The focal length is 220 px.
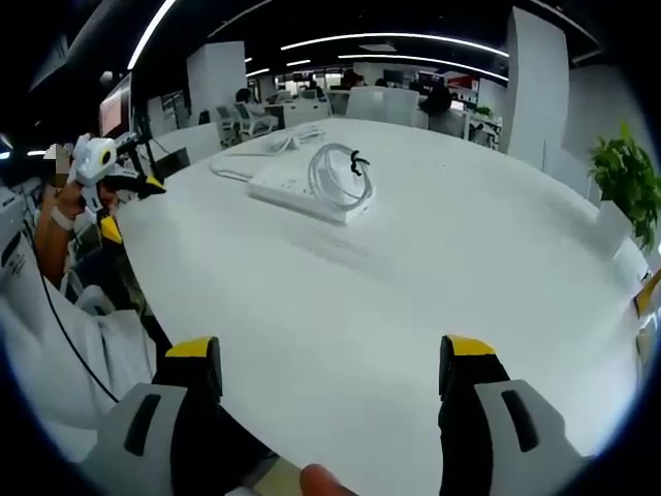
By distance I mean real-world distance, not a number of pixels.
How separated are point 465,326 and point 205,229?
0.353 metres

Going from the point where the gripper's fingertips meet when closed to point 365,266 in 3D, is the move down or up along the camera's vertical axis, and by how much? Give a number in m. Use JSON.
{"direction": "up", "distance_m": 0.036}

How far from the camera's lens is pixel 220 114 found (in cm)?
346.1

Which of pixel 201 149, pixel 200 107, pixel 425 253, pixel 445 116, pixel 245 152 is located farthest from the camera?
pixel 200 107

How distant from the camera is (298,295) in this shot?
0.201 m

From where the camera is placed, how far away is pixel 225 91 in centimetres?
333.2

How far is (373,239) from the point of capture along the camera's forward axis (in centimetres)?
25.8

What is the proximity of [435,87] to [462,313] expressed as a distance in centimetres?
211.0

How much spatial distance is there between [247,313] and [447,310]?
0.612 feet

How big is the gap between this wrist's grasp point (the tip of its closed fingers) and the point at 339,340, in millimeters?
42

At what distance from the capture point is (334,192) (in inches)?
9.68

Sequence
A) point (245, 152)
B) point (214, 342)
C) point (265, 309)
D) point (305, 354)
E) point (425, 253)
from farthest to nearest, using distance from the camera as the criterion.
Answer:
point (245, 152)
point (425, 253)
point (265, 309)
point (305, 354)
point (214, 342)

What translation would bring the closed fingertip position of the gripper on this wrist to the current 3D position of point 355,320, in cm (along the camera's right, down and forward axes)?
(1.1, 0.7, 5.0)

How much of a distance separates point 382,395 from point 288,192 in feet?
0.928

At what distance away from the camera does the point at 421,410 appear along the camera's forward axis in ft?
0.371

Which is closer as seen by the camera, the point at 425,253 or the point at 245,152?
the point at 425,253

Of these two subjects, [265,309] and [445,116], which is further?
[445,116]

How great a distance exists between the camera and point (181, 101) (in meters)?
3.364

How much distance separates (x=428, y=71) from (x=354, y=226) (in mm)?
5165

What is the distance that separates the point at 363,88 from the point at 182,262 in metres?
1.383

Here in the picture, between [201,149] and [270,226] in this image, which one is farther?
[201,149]

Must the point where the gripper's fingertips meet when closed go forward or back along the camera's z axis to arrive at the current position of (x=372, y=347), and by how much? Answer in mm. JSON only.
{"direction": "forward", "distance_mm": 30}

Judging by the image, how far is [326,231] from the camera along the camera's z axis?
27.3cm

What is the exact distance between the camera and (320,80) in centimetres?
393.4

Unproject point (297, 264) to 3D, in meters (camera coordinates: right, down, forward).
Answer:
(-0.034, 0.018, 0.232)

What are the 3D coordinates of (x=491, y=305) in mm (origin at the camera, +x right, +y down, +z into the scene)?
(165, 60, 174)

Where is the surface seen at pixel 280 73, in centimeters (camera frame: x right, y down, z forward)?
(-121.6, -423.8, 399.3)
